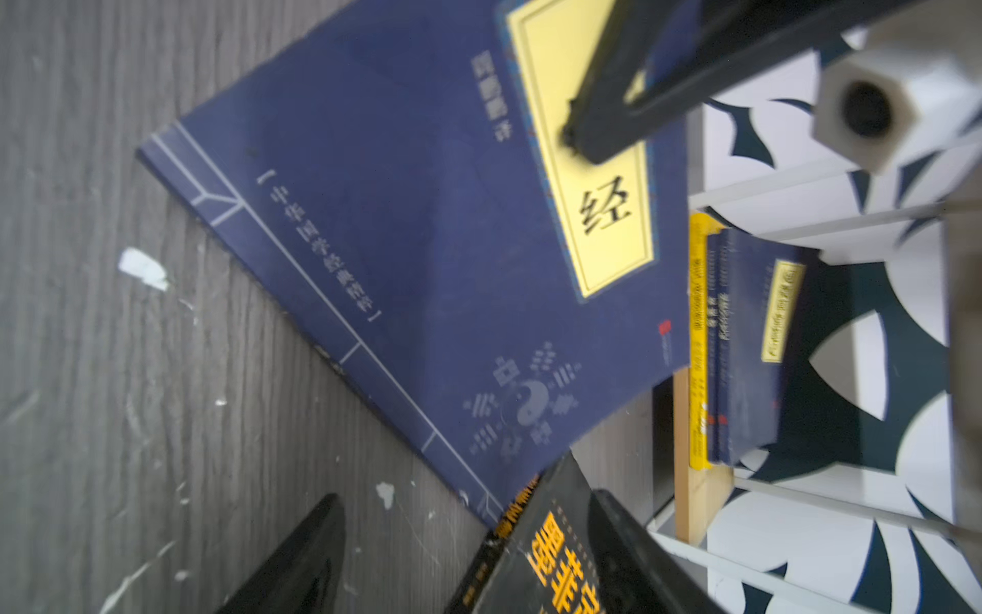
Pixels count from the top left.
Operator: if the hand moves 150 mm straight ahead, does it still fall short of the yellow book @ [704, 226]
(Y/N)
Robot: Y
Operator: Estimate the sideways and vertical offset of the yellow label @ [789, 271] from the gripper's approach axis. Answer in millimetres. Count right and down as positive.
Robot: [315, 31]
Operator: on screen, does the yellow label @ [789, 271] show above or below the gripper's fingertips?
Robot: above
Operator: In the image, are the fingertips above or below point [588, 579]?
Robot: above
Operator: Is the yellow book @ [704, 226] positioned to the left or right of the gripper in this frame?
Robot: right
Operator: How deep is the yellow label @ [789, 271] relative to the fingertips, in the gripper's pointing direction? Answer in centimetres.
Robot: 24.9
